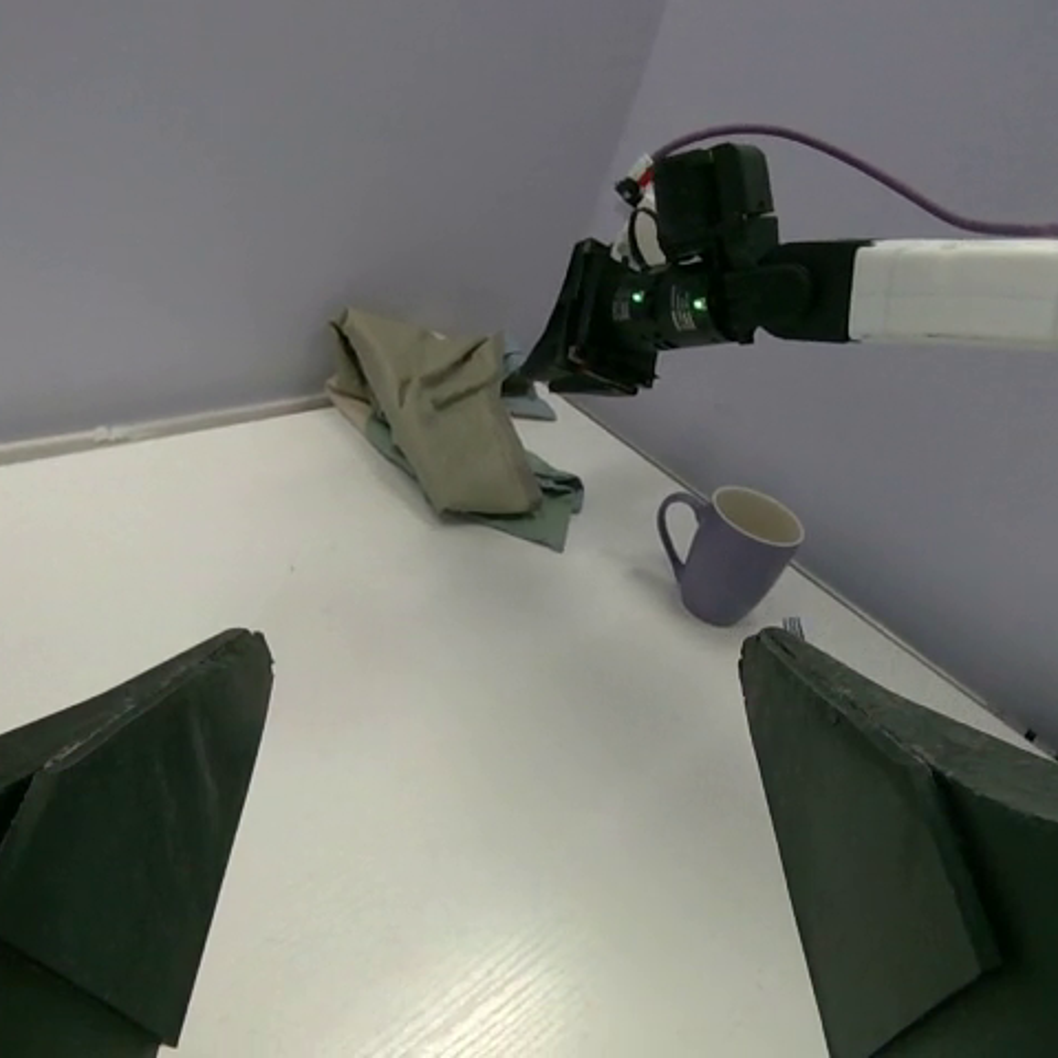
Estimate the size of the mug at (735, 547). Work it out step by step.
Physical size ≈ 11.5 cm
Endpoints: (673, 569), (800, 525)
Size in the image = √((800 - 673)² + (569 - 525)²) = 134 px
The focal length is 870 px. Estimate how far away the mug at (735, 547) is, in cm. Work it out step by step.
Depth = focal length · physical size / size in the image = 870 · 11.5 / 134 = 74.7 cm
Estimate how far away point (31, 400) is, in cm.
66.2
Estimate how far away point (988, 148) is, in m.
0.71
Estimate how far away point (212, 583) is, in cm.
60.2
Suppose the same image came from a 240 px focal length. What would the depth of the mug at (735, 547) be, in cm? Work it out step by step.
Depth = focal length · physical size / size in the image = 240 · 11.5 / 134 = 20.6 cm
